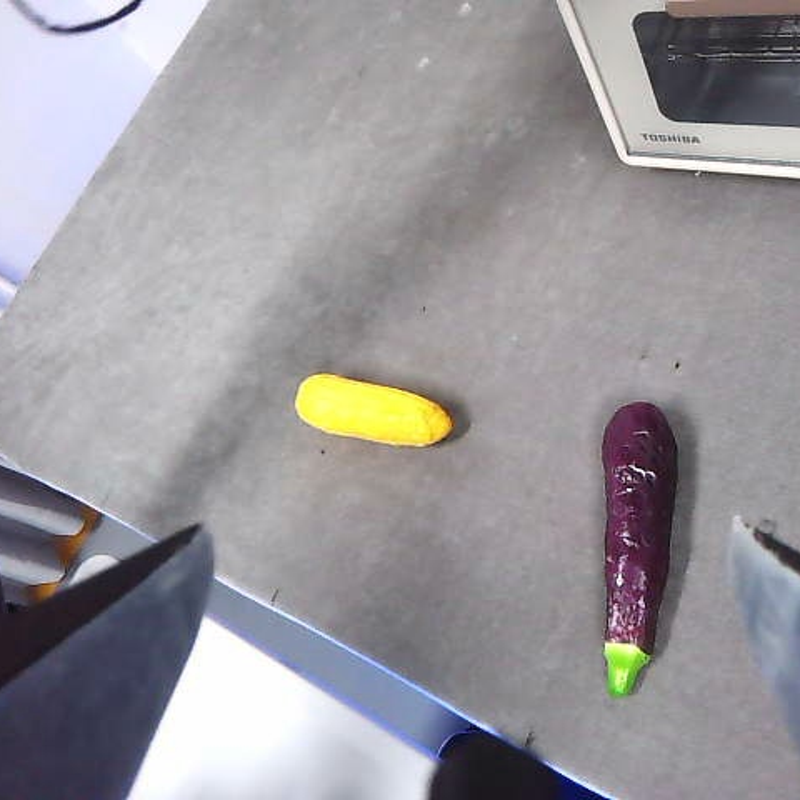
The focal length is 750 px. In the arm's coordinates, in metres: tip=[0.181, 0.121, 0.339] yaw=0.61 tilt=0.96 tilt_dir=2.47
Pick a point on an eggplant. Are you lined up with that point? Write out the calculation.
Eggplant: at (637, 442)
Going straight down, the gripper lands at: (704, 742)
Error right in the image: about -0.011 m
Error up in the image: about 0.157 m
Image right, in the arm's axes = (cos(yaw), sin(yaw)) = (cos(0.61), sin(0.61)) = (0.820, 0.573)
Image up, in the arm's axes = (-sin(yaw), cos(yaw)) = (-0.573, 0.820)
Move = error right * image right + error up * image up = -0.011 * (0.820, 0.573) + 0.157 * (-0.573, 0.820) = (-0.099, 0.122) m
Goal = tip + move = (0.181, 0.121) + (-0.099, 0.122) = (0.082, 0.243) m
Distance to move = sqrt((-0.099)^2 + 0.122^2) = 0.157 m
Lined up (within 0.02 m)? 0.157 >= 0.02, so no
